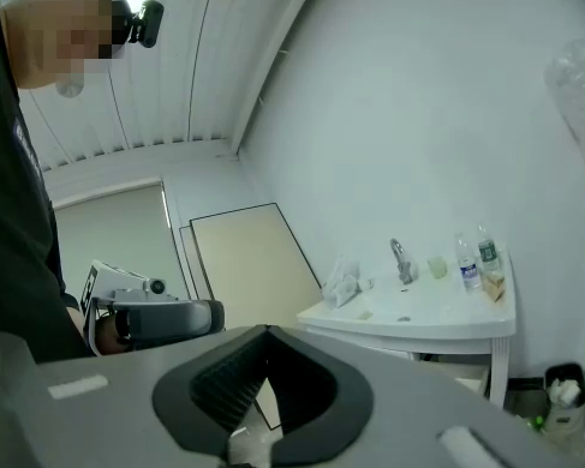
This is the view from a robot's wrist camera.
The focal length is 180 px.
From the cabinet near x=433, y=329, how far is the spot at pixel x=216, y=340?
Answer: ~0.64 m
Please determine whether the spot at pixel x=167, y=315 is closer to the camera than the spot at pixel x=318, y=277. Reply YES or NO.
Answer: YES
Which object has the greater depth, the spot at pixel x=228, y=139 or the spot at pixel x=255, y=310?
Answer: the spot at pixel x=228, y=139
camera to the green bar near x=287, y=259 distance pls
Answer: no green bar in view
